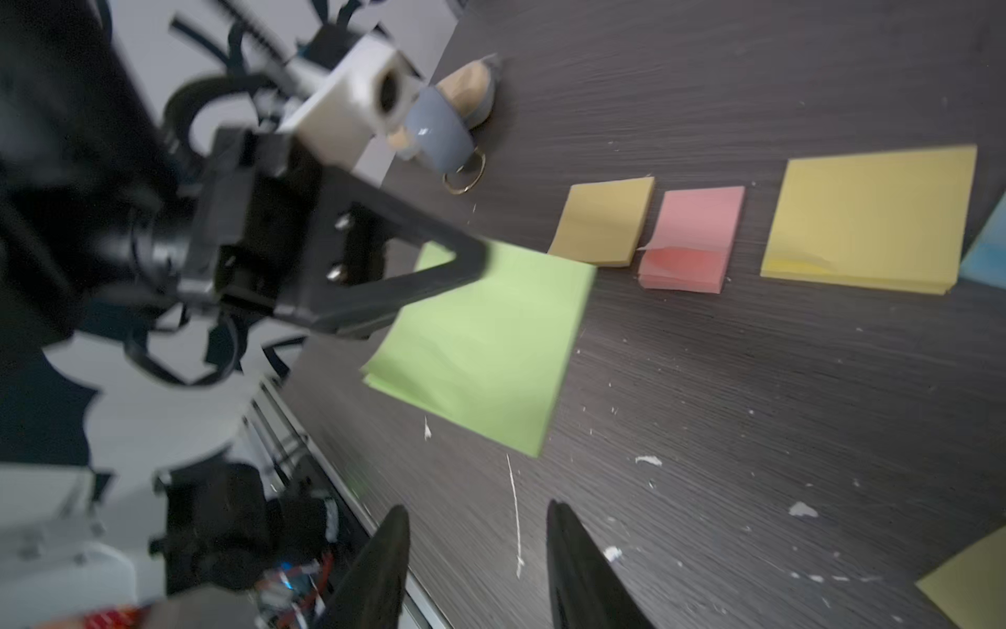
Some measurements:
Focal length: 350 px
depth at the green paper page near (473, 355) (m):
0.143
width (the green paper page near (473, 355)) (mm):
73
